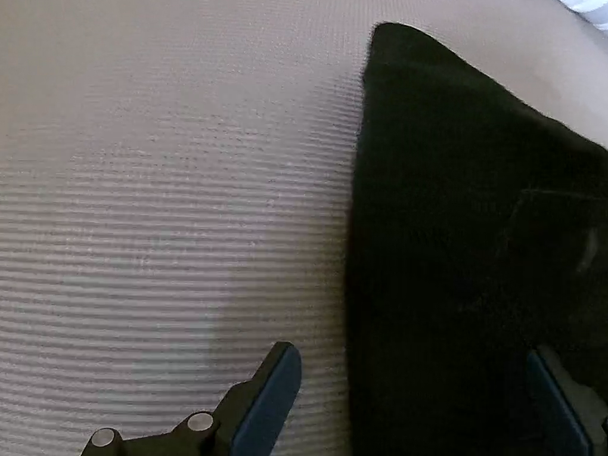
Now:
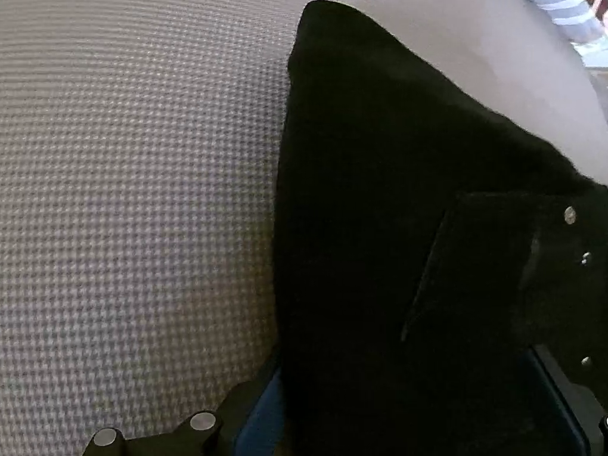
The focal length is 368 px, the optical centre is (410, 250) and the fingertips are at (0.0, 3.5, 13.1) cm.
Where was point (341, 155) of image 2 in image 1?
[411, 151]
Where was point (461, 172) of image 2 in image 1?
[521, 168]
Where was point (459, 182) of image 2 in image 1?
[520, 177]
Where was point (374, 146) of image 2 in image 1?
[442, 144]
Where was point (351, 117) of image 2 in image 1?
[420, 119]
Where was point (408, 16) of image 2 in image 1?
[471, 40]
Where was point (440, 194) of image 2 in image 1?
[503, 187]
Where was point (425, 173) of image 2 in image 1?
[489, 168]
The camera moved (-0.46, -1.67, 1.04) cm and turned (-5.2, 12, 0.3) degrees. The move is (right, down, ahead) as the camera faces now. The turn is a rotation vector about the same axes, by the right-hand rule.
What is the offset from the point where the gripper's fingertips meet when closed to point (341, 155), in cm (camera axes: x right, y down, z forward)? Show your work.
In image 1: (411, 151)
Lens distortion: small
Corrected for the turn = (411, 151) rotated by (5.2, -12, -0.3) degrees = (331, 112)
Shift in y = 112 - 155 = -43 px
Pixels from centre = 112 - 250 = -138 px
Depth = (focal length * move down - pixels from centre * move ahead) / shift = (368 * (-1.67) - (-138) * 1.04) / (-43) = (-614.56 - (-143.52)) / (-43) = -471.04 / (-43) = 11.0 cm
Right of the camera ~ -2.2 cm
Down from the camera ~ -3.0 cm
Offset = (right, down, depth) - fingertips = (-2.2, -3.0, 11.0) - (0.0, 3.5, 13.1) = (-2.2, -6.5, -2.1) cm
Would the fingertips close on that exact spot? no
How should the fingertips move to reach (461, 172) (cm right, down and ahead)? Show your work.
In image 1: (521, 168)
Lens distortion: too large to triangulate
Estimated depth ~ 13.5 cm
Right of the camera = (x - centre x) * depth / focal length = (461 - 410) * 13.5 / 368 = 1.9 cm
Down from the camera = (y - centre y) * depth / focal length = (172 - 250) * 13.5 / 368 = -2.9 cm
Offset = (right, down, depth) - fingertips = (1.9, -2.9, 13.5) - (0.0, 3.5, 13.1) = (1.9, -6.4, 0.4) cm
Would the fingertips close on that exact spot? no
